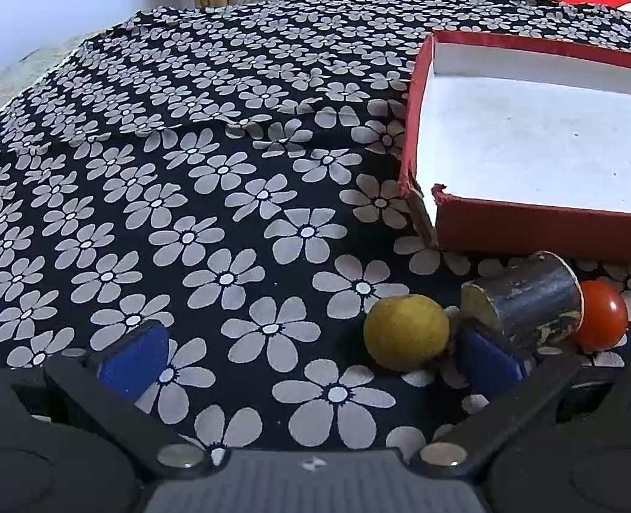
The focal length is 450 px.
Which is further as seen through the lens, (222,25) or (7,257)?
(222,25)

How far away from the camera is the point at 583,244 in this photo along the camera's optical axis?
0.163 meters

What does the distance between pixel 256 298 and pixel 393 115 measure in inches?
6.11

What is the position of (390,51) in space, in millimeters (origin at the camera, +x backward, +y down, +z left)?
(-372, -184, -68)

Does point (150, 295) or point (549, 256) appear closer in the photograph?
point (549, 256)

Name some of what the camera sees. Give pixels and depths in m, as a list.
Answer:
- tray [587, 234]: 0.156 m

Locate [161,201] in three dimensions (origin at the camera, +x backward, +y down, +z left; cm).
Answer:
(-23.7, -2.9, 8.5)

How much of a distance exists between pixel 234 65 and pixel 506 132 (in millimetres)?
258

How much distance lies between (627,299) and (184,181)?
237 mm

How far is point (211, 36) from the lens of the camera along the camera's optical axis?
18.27 inches

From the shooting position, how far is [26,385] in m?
0.077

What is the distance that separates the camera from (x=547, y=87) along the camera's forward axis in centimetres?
28.4

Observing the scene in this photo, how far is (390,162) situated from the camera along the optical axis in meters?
0.235

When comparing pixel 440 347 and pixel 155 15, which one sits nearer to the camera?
pixel 440 347

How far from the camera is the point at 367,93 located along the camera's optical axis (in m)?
0.307

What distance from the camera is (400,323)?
0.467 feet

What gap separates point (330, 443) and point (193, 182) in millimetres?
171

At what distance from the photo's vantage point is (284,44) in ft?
1.348
